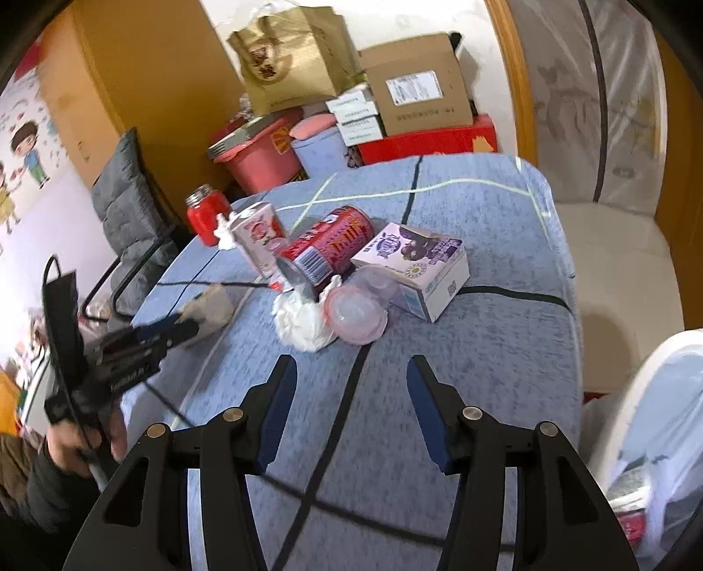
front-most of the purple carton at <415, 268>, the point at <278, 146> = The purple carton at <415, 268>.
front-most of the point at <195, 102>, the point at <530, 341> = The point at <530, 341>.
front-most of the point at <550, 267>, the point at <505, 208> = The point at <550, 267>.
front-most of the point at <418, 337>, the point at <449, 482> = The point at <449, 482>.
